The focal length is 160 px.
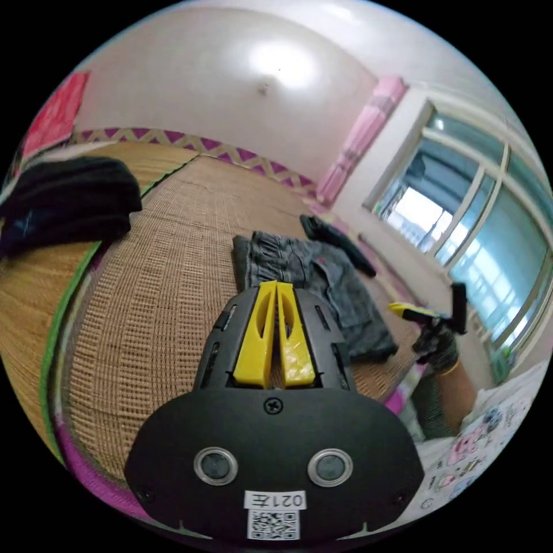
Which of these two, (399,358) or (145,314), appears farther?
(399,358)

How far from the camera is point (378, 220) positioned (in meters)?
1.328

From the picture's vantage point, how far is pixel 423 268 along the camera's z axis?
0.982m

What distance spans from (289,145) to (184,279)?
1.998 metres

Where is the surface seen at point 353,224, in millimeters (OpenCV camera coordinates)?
(799, -605, 1566)

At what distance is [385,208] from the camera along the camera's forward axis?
1405mm

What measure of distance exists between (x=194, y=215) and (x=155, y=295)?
0.264 metres

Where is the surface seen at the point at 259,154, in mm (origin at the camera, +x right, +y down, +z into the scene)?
(-217, -1415, 1480)

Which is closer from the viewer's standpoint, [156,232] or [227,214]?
[156,232]

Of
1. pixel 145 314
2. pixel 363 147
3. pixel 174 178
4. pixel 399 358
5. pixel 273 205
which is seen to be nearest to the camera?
pixel 145 314

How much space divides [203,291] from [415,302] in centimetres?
131.9

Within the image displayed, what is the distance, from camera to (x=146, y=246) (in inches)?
9.01

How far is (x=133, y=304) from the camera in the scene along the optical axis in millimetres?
159

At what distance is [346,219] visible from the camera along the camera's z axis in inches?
64.87

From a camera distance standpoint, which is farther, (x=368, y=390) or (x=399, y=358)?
(x=399, y=358)

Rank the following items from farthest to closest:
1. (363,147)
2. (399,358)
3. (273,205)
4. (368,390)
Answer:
(363,147) > (273,205) > (399,358) > (368,390)

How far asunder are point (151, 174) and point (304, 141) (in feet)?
5.782

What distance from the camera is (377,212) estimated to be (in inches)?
55.07

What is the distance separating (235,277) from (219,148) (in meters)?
1.807

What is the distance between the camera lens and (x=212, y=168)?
34.08 inches

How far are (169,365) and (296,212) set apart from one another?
0.892m

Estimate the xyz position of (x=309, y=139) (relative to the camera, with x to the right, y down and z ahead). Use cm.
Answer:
(35.5, -163.6, 143.8)

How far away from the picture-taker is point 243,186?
811mm
